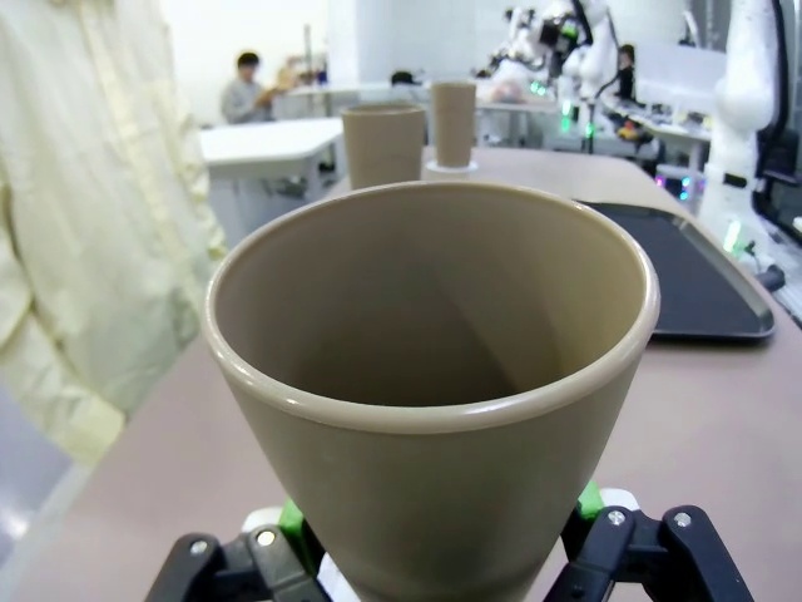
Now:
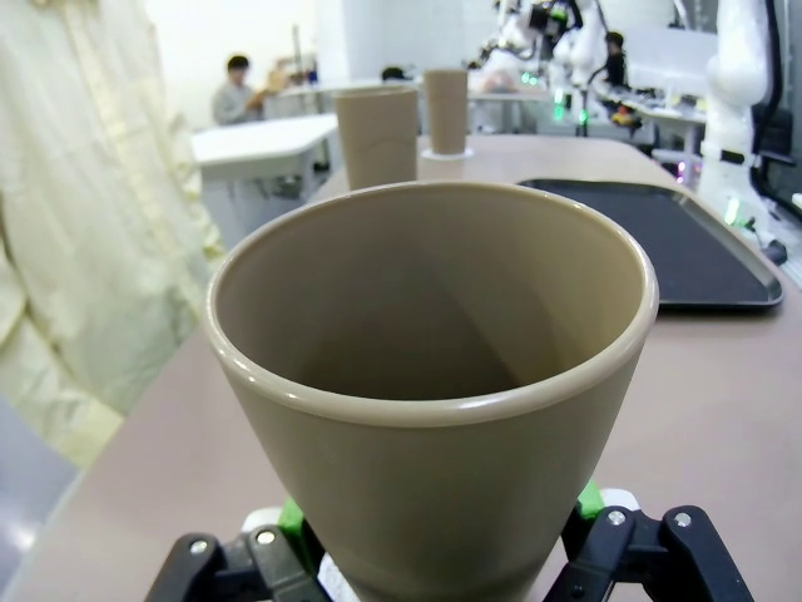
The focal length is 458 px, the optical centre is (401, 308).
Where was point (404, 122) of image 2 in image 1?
[410, 139]
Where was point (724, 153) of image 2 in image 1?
[727, 176]
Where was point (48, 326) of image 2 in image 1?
[52, 323]
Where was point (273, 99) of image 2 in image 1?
[282, 98]
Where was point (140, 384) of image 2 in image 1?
[142, 383]
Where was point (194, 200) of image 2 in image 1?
[201, 201]
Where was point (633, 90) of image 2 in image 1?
[641, 105]
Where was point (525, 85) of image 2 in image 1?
[533, 96]
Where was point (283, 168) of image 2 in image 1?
[289, 170]
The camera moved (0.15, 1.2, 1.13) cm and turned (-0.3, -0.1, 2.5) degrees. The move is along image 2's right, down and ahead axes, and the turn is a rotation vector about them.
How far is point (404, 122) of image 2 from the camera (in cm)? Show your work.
In image 1: (410, 139)
Lens distortion: too large to triangulate
Depth ≈ 40.8 cm
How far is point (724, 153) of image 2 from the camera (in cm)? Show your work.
In image 1: (727, 176)
Lens distortion: too large to triangulate
Depth ≈ 70.8 cm
